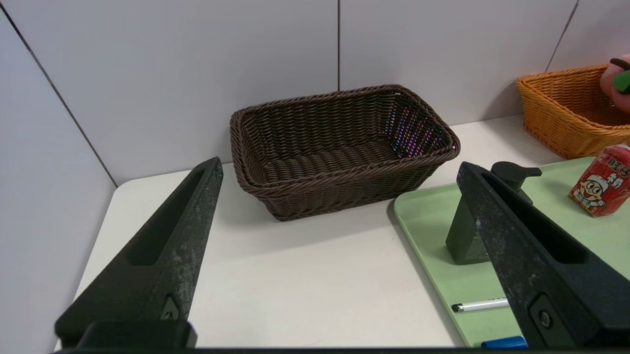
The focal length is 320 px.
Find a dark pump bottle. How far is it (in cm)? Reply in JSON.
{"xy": [464, 244], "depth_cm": 36.2}
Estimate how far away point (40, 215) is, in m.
0.363
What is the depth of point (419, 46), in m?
0.501
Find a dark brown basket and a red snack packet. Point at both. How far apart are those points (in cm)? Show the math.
Dark brown basket: at (335, 150), depth ≈ 56.6 cm
Red snack packet: at (600, 192), depth ≈ 41.5 cm
Gap in the image plane ≈ 34.8 cm
Depth gap = 56.6 − 41.5 = 15.1 cm
Straight-line distance = √(gap in the image plane² + depth gap²) = √(34.8² + 15.1²) = 37.9 cm
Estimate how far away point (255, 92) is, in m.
0.493
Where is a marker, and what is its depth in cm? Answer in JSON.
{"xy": [495, 303], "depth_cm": 34.3}
